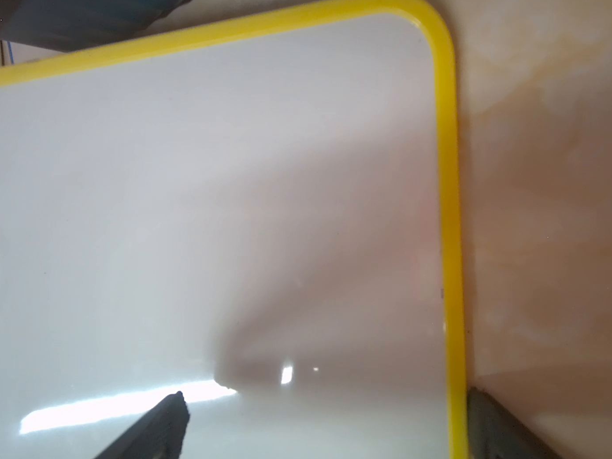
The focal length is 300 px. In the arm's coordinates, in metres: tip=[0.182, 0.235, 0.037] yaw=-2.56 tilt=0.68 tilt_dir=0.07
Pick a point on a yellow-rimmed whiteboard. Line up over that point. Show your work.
Yellow-rimmed whiteboard: pixel (179, 207)
Where the gripper would land: (340, 397)
Gap right in the image ~ -0.047 m
Gap up in the image ~ 0.062 m
Image right, in the arm's axes = (cos(yaw), sin(yaw)) = (cos(-2.56), sin(-2.56)) = (-0.836, -0.549)
Image up, in the arm's axes = (-sin(yaw), cos(yaw)) = (0.549, -0.836)
Move = gap right * image right + gap up * image up = -0.047 * (-0.836, -0.549) + 0.062 * (0.549, -0.836) = (0.073, -0.026) m
Target = tip + move = (0.182, 0.235) + (0.073, -0.026) = (0.255, 0.209) m
Distance to move = sqrt(0.073**2 + (-0.026)**2) = 0.077 m
Lined up before the move (within 0.02 m)? 0.077 >= 0.02, so no
